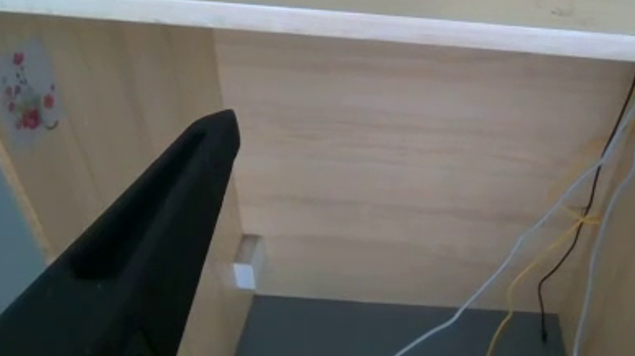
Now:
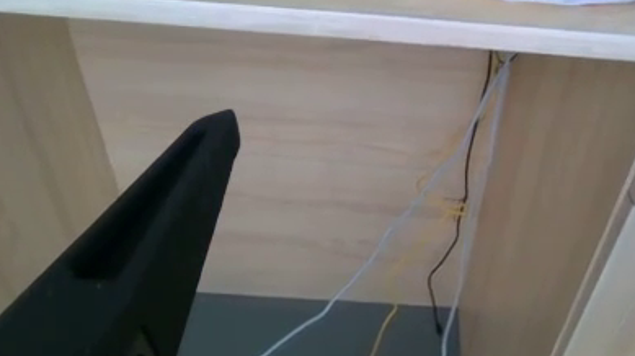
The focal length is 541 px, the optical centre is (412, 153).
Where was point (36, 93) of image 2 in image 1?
[194, 105]
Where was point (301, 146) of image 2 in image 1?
[429, 155]
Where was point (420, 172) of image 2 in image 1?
[545, 180]
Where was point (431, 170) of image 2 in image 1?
[557, 179]
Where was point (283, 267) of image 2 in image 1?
[389, 273]
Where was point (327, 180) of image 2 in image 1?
[449, 188]
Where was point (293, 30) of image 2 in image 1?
out of view
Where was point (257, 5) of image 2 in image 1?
[619, 35]
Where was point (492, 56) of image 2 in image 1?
out of view
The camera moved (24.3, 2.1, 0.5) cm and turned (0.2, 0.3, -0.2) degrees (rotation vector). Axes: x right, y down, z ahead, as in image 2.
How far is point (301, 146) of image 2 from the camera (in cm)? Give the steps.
In image 1: (429, 155)
Lens distortion: small
Corrected for the turn = (429, 155) rotated by (-0.2, -0.3, 0.2) degrees = (426, 157)
Parallax in x = 426 - 301 = 125 px
Pixels from centre = 426 - 412 = 14 px
Depth = (focal length * move right - pixels from centre * move ahead) / parallax = (541 * 24.3 - 14 * 0.5) / 125 = (13146.3 - 7) / 125 = 13139.3 / 125 = 105.1 cm
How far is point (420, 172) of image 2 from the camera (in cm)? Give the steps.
In image 1: (545, 180)
Lens distortion: small
Corrected for the turn = (545, 180) rotated by (-0.2, -0.3, 0.2) degrees = (542, 182)
Parallax in x = 542 - 420 = 122 px
Pixels from centre = 542 - 412 = 130 px
Depth = (focal length * move right - pixels from centre * move ahead) / parallax = (541 * 24.3 - 130 * 0.5) / 122 = (13146.3 - 65) / 122 = 13081.3 / 122 = 107.2 cm
